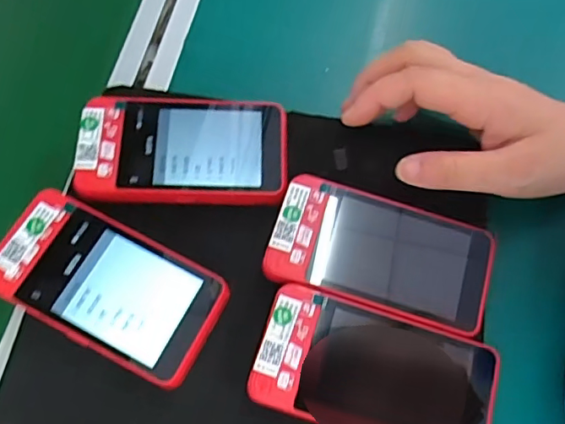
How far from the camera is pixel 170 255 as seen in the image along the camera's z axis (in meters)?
0.283

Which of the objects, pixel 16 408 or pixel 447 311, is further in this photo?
pixel 447 311

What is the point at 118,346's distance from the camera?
26.3 cm

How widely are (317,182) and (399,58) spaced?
0.083 m

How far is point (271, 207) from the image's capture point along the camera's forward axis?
306 mm

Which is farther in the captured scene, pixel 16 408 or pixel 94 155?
pixel 94 155

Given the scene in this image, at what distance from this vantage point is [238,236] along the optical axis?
30.4 centimetres

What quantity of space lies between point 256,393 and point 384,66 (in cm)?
19.0

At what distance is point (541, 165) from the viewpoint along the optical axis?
26.7cm

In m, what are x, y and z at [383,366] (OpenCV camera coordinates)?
(0.066, 0.101, 0.343)

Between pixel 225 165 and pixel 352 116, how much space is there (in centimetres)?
7.8

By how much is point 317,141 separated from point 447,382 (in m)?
0.175

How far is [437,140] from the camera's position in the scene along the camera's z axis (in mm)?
330

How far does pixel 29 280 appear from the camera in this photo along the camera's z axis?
0.271m

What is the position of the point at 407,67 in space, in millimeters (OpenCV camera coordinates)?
(69, -79, 287)

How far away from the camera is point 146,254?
281 millimetres

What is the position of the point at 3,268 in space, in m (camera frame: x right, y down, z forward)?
(-0.145, 0.029, 0.272)

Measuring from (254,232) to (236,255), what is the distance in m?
0.017

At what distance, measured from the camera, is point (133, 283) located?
274 millimetres

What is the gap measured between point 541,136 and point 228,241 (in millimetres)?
176

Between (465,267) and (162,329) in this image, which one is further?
(465,267)
